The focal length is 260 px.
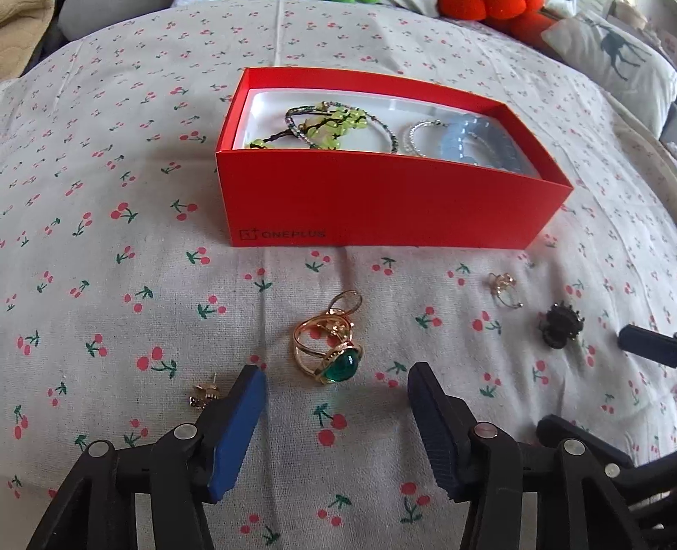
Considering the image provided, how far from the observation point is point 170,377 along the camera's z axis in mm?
109

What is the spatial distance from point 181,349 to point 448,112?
20.6 centimetres

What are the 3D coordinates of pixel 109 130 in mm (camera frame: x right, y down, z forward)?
(-189, -127, 181)

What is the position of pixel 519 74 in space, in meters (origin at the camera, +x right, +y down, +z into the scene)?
(0.275, -0.322, 0.335)

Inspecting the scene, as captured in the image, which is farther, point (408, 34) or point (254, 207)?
point (408, 34)

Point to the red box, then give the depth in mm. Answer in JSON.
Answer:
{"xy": [380, 212], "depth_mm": 137}

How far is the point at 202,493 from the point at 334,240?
122mm

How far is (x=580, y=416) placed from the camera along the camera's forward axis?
114 mm

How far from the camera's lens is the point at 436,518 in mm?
92

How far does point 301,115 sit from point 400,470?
0.176 metres

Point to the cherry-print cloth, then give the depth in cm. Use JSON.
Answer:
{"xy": [127, 339], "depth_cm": 11.2}

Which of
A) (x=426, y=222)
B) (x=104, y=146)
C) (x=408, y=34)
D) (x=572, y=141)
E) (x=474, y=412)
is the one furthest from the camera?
(x=408, y=34)

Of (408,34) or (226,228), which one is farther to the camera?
(408,34)

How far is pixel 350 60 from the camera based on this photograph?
0.269 meters

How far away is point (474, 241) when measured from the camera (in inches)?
6.42

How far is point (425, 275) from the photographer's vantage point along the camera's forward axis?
15.2 cm

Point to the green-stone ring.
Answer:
(334,353)

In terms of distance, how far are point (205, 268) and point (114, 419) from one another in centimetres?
8.1

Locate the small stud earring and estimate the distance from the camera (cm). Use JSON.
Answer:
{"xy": [203, 391], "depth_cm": 10.9}

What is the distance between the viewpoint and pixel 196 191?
0.157 m

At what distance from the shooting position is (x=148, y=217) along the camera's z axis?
0.464 ft
